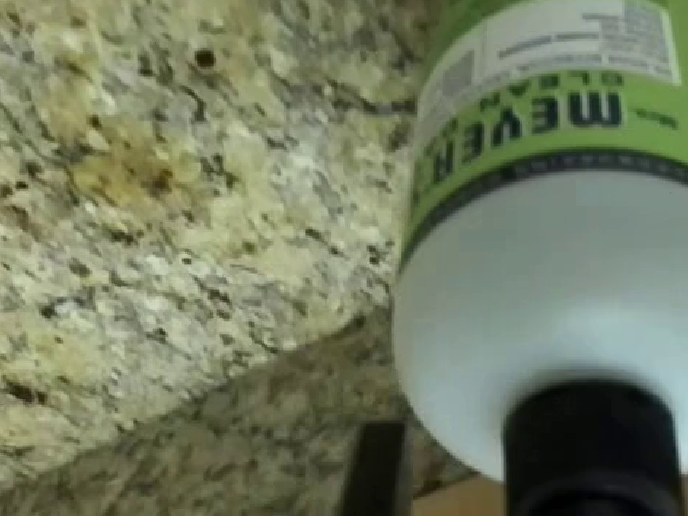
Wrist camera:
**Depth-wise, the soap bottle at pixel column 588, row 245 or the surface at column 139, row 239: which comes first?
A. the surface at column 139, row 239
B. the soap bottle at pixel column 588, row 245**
B.

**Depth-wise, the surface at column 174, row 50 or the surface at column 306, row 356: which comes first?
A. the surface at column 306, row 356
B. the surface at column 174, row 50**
B.

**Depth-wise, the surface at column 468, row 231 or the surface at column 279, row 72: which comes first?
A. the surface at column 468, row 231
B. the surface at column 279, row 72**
A.

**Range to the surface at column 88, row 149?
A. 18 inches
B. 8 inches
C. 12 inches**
C.

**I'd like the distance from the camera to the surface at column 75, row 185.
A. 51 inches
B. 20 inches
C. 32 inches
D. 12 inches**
D.

